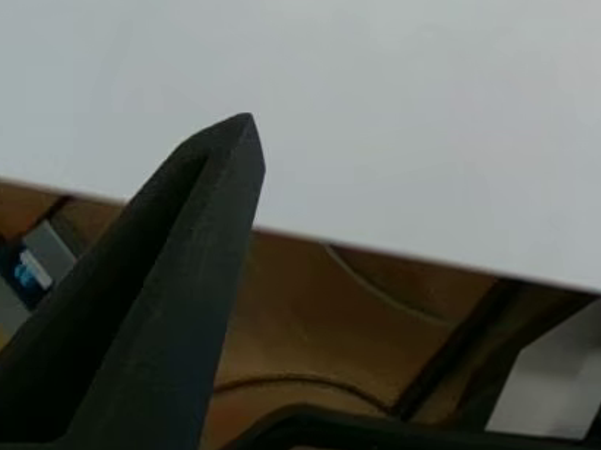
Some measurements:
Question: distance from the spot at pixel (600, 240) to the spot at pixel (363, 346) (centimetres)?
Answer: 70.5cm

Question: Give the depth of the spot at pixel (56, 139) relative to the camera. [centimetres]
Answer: 35.8cm, roughly.

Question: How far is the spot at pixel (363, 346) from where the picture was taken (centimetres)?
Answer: That's 103.4cm.

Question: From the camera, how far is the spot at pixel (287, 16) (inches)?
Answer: It's about 13.7in away.

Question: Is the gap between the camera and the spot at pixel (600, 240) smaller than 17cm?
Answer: No

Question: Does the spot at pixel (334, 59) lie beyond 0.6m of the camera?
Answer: No

